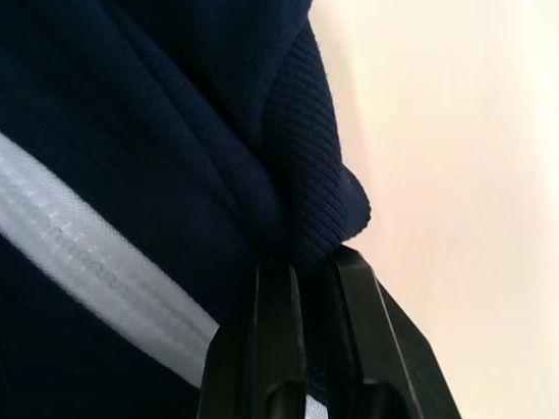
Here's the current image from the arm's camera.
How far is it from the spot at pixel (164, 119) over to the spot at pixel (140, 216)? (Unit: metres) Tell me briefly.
Best guess: 0.022 m.
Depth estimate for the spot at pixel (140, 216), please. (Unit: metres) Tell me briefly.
0.087 m, roughly.
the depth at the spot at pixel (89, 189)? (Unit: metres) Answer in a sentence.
Its depth is about 0.087 m.
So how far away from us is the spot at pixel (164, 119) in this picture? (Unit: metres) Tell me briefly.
0.083 m, roughly.
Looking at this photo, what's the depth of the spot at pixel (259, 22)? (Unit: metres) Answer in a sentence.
I'd say 0.073 m.
